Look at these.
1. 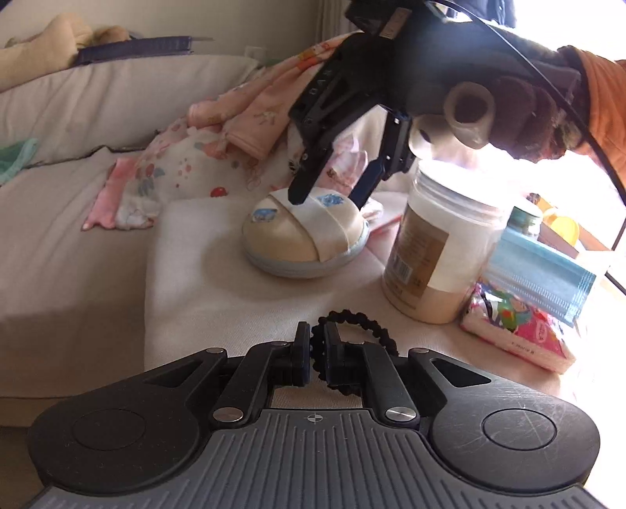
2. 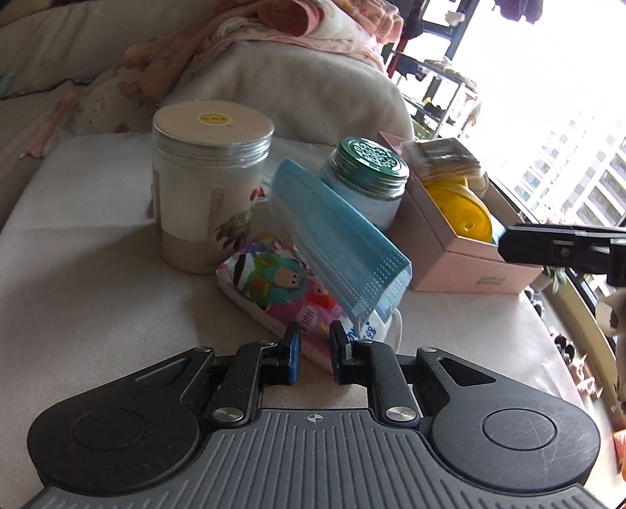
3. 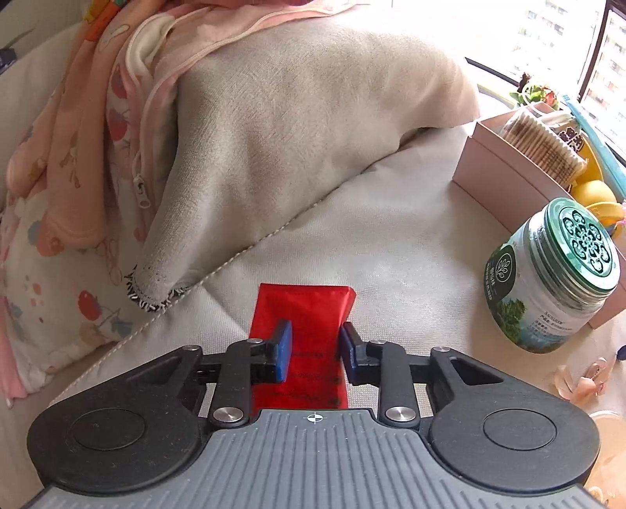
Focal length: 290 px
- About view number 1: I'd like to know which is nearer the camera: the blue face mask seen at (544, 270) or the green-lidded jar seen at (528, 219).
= blue face mask
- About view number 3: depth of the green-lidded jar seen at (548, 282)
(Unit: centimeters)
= 11.6
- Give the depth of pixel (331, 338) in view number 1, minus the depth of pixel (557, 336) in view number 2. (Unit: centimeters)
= -100.9
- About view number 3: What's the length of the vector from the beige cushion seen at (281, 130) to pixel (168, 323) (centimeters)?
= 14.0
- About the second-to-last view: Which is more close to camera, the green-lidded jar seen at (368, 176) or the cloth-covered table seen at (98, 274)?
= cloth-covered table
